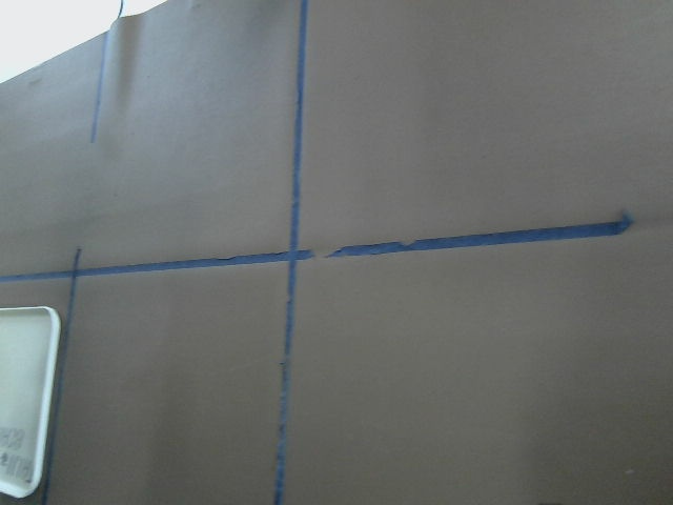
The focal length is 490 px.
What's the additional depth of pixel (65,107) compared with pixel (186,126), in inches? No need to be exact. Number only.
7
Can you tell if pixel (84,216) is closer to the camera than pixel (572,456)?
nope
Estimate how far from the lens pixel (383,175) is. In inches, please. No need to be exact. Number only.
19
Quick check: how far is pixel (572,456) from pixel (65,107), in inches? No need to be exact. Number only.
34
What distance is pixel (109,315) from the camera at, in inches? No need to be exact. Number only.
26
Checking: how far is pixel (119,381) from my camera right now, in inches? No need to be exact. Number only.
25
In three-dimensional space, how far apart are pixel (109,315) and pixel (186,126), in inches? No need to be exact. Number only.
11
